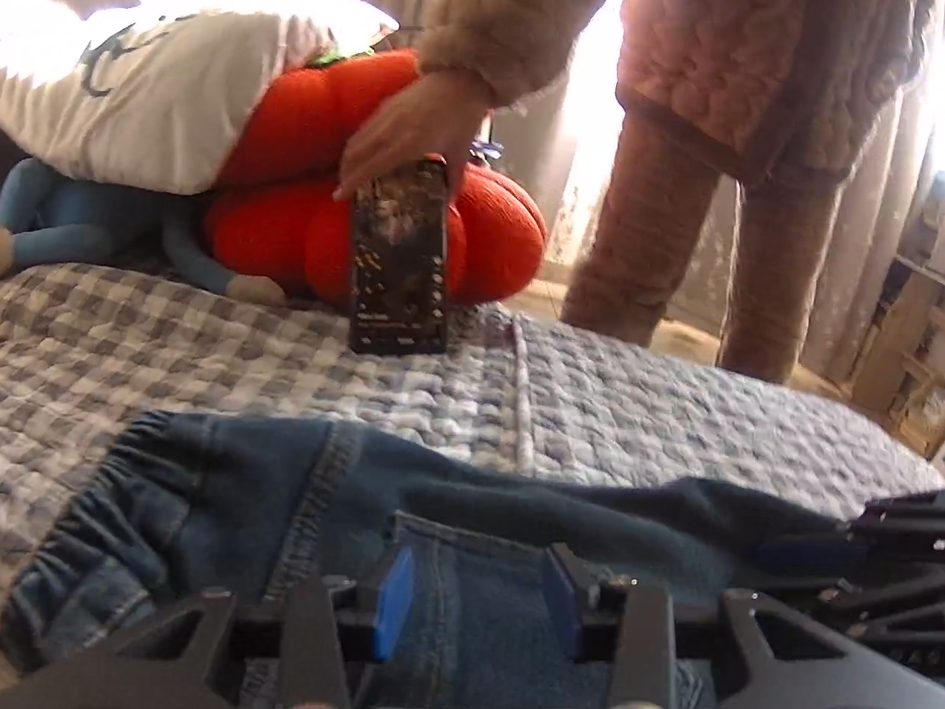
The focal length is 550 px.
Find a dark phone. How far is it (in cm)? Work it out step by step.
Location: (399, 212)
Edges: (351, 256), (445, 256)
Apparent size = 445 - 351 = 94 px
True size ≈ 7.4 cm
Distance from the camera = focal length * true size / apparent size = 550 * 7.4 / 94 = 43.3 cm
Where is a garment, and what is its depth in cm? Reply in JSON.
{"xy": [246, 507], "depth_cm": 19.2}
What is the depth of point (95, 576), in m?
0.137
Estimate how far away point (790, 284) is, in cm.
62.6
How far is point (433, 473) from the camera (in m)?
0.245
